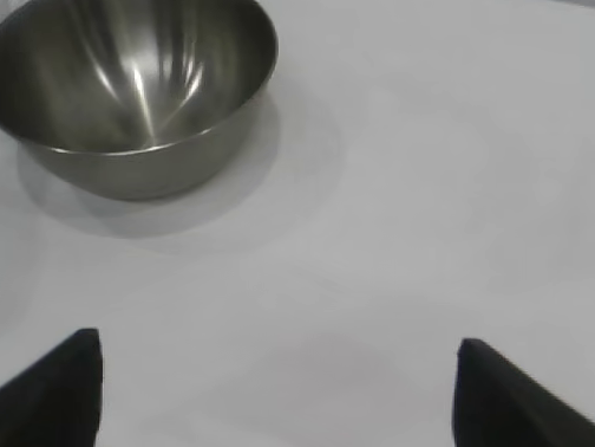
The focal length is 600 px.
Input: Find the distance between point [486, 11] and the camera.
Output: About 53.5 cm from the camera.
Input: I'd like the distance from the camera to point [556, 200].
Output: About 40.2 cm from the camera.
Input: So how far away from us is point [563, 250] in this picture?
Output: Estimated at 37.7 cm.
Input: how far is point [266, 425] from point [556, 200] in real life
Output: Best guess: 24.0 cm.
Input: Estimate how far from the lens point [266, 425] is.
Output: Roughly 30.2 cm from the viewpoint.
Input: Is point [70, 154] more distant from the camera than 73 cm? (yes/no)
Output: no
